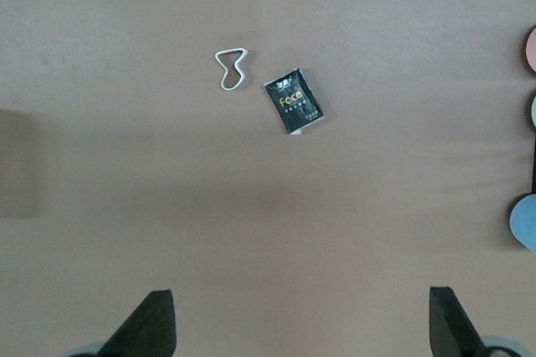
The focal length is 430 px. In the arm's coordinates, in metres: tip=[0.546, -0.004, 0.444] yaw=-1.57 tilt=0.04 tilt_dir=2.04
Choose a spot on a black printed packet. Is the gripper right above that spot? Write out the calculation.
Black printed packet: at (289, 93)
Spot straight below the gripper: (332, 138)
Gap right in the picture ≈ -0.054 m
Gap up in the picture ≈ 0.064 m
Picture right, in the arm's axes = (cos(yaw), sin(yaw)) = (cos(-1.57), sin(-1.57)) = (0.001, -1.000)
Picture up, in the arm's axes = (-sin(yaw), cos(yaw)) = (1.000, 0.001)
Move = gap right * picture right + gap up * picture up = -0.054 * (0.001, -1.000) + 0.064 * (1.000, 0.001) = (0.064, 0.054) m
Goal = tip + move = (0.546, -0.004) + (0.064, 0.054) = (0.610, 0.050) m
Length of the move = sqrt(0.064^2 + 0.054^2) = 0.084 m
Lined up (within 0.02 m)? 0.084 >= 0.02, so no
